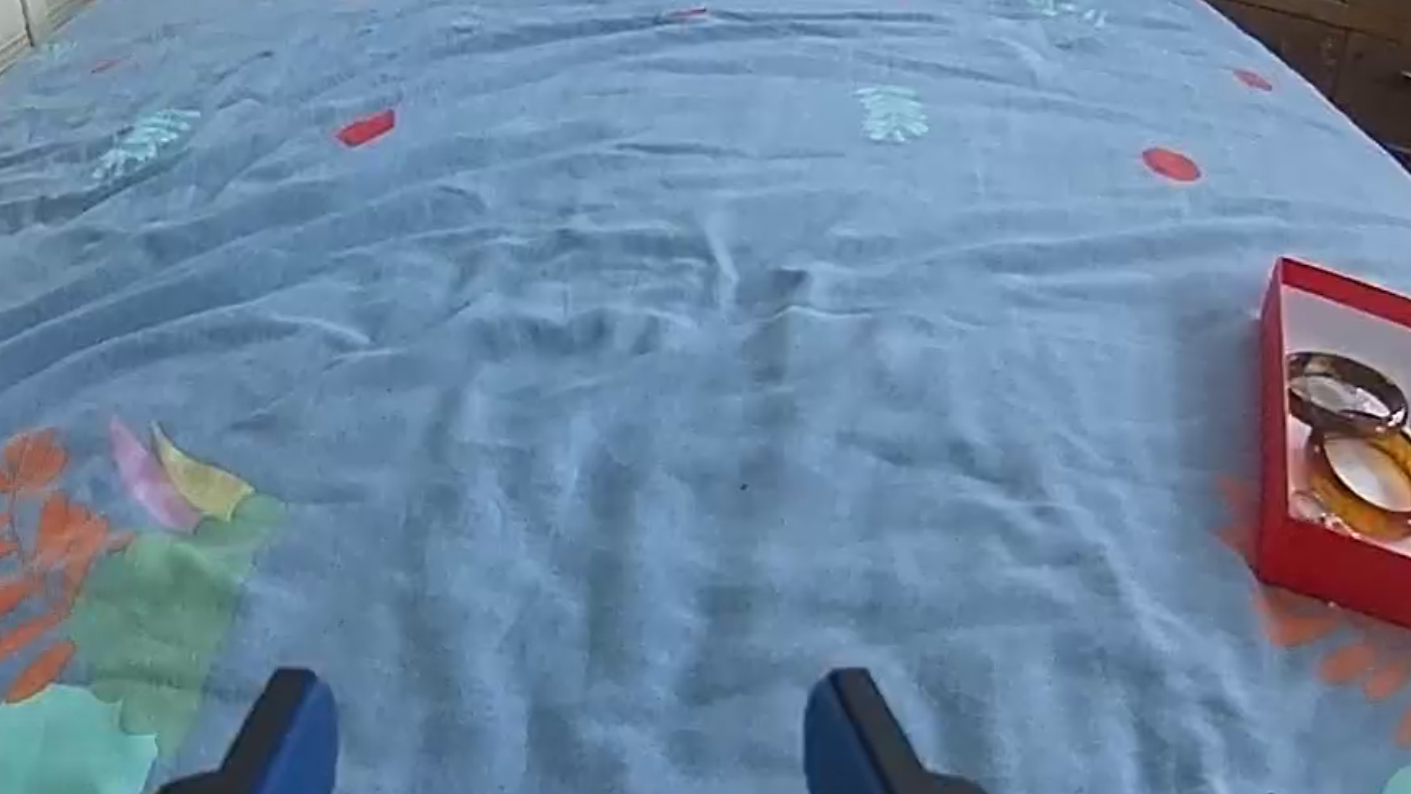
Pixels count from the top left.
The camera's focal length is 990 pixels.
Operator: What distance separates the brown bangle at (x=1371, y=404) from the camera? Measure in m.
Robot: 0.373
